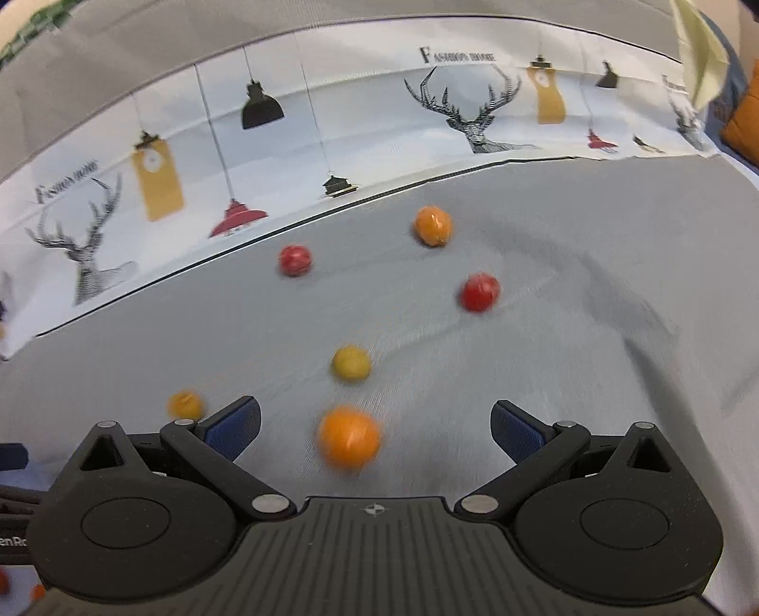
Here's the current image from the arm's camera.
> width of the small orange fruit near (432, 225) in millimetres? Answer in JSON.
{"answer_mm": 39}
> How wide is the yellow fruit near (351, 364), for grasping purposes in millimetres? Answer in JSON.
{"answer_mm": 29}
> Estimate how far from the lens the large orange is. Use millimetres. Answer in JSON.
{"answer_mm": 193}
